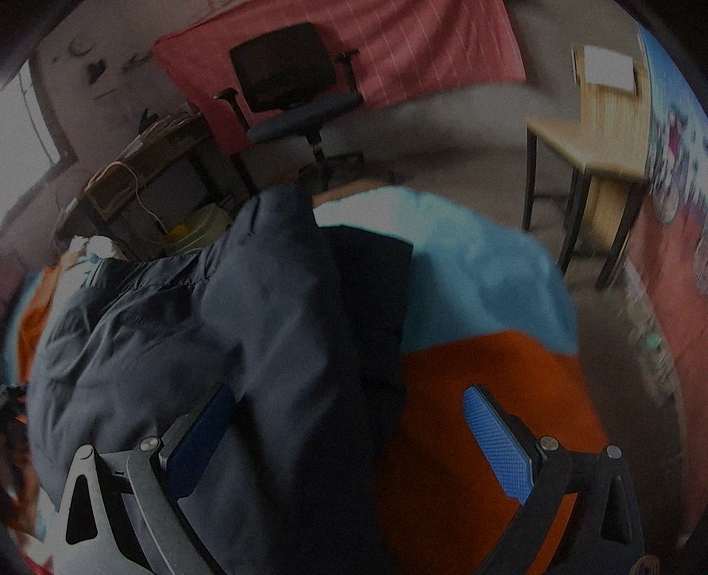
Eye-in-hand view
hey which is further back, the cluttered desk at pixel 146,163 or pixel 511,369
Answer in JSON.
{"estimate": "cluttered desk at pixel 146,163"}
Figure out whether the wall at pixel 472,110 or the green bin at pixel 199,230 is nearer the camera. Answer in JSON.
{"estimate": "green bin"}
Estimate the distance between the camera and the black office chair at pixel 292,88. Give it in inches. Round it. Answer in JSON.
{"estimate_in": 38}
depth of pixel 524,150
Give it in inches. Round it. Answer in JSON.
{"estimate_in": 46}
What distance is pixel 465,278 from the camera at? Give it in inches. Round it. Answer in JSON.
{"estimate_in": 7}
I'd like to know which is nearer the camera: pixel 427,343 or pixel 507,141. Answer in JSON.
{"estimate": "pixel 427,343"}
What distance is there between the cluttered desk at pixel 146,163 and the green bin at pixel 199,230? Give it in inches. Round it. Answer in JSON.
{"estimate_in": 19}
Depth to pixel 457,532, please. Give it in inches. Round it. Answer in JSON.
{"estimate_in": 4}
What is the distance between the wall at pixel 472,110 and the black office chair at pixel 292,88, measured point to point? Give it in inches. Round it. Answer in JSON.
{"estimate_in": 38}
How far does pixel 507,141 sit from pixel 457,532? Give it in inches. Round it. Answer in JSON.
{"estimate_in": 70}
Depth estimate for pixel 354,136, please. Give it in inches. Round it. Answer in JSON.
{"estimate_in": 52}
